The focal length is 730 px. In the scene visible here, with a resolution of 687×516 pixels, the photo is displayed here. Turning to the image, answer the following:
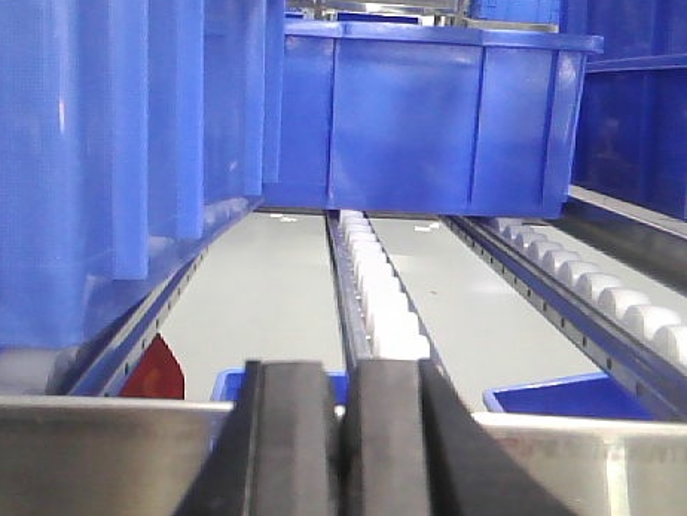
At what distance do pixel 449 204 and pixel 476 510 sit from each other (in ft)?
2.13

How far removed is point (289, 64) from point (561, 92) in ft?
0.85

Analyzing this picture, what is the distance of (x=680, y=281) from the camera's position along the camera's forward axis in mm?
630

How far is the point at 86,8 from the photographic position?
21.8cm

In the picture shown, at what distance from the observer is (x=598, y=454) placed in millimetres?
224

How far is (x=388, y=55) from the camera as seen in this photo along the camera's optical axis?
67.1 cm

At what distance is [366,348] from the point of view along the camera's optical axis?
39.2 centimetres

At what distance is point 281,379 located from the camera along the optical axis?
0.335 ft

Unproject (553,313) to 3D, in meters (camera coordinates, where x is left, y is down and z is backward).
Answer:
(-0.149, 0.039, -0.529)

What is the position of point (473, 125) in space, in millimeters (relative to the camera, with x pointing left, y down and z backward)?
(-122, -125, -689)

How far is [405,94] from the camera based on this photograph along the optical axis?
26.86 inches

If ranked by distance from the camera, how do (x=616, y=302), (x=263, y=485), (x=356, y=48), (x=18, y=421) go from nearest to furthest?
(x=263, y=485) < (x=18, y=421) < (x=616, y=302) < (x=356, y=48)

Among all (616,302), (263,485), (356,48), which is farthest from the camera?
(356,48)

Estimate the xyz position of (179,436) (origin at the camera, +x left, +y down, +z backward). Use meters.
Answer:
(0.047, 0.051, -0.213)

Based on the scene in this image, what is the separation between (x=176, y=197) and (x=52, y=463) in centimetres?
13.4

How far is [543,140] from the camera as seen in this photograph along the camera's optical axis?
2.309 ft

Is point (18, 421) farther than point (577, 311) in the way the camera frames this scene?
No

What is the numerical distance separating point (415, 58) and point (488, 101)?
79mm

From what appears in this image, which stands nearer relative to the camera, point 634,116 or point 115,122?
point 115,122

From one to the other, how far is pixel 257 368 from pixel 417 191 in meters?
0.62

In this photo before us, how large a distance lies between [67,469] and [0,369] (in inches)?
3.20

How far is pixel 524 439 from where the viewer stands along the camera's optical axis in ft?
0.74
